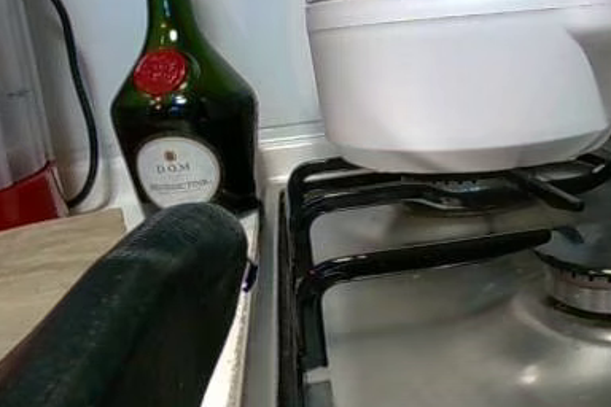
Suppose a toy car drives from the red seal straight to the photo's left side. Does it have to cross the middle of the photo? no
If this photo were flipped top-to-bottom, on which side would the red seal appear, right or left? left
